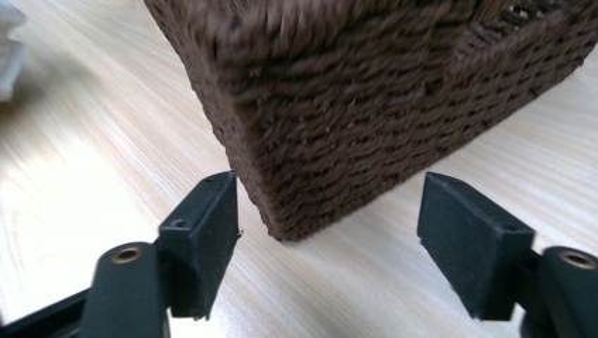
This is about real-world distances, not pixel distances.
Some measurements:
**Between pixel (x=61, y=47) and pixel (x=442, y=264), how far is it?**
37.9 cm

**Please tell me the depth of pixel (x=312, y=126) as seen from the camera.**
10.9 cm

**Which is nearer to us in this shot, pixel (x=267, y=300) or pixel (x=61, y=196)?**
pixel (x=267, y=300)

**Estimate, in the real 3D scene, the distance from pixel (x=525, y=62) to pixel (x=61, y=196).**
28.8 cm

